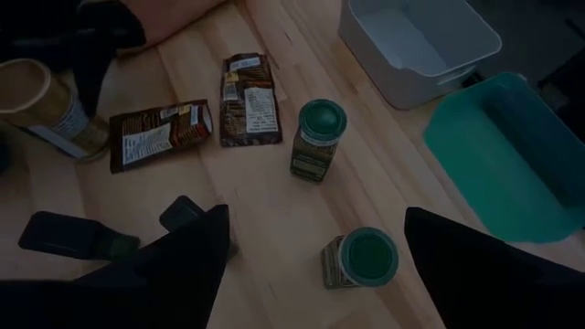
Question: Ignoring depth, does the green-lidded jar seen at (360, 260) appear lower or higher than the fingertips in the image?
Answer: Lower.

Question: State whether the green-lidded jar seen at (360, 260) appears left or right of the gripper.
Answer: Right.

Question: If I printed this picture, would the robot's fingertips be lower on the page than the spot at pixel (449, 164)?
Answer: Yes.

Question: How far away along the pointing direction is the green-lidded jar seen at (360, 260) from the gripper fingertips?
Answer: Around 3.5 inches.

